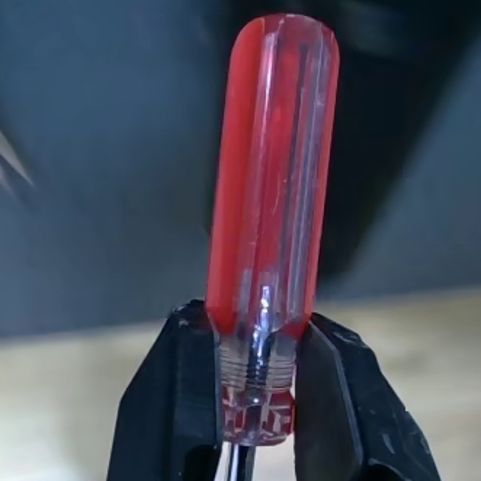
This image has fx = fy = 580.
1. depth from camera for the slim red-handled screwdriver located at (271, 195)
Roughly 0.121 meters
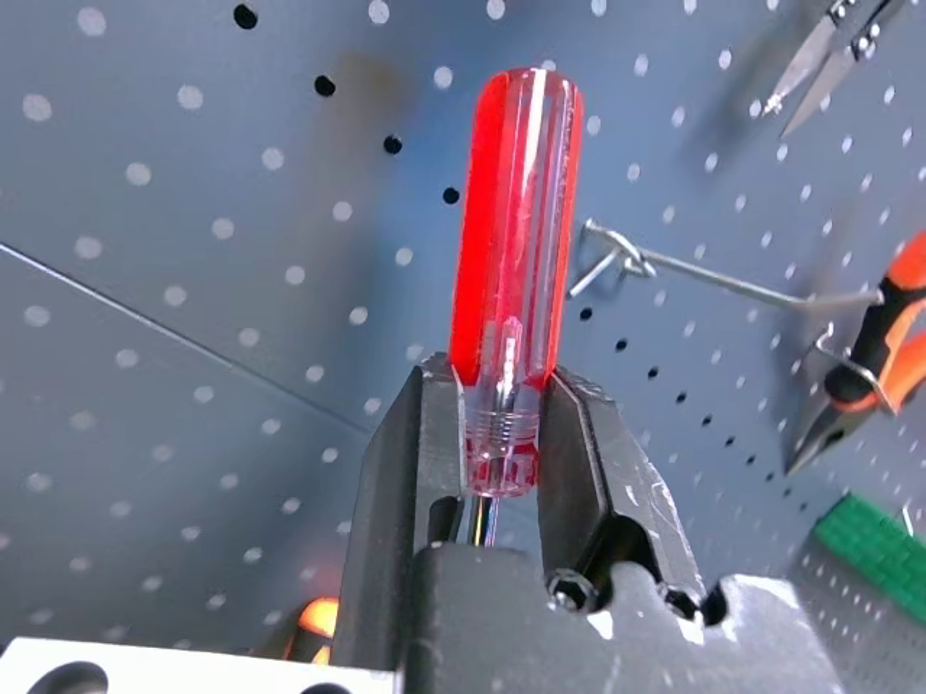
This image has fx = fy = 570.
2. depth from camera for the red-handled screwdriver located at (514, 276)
Roughly 0.105 meters
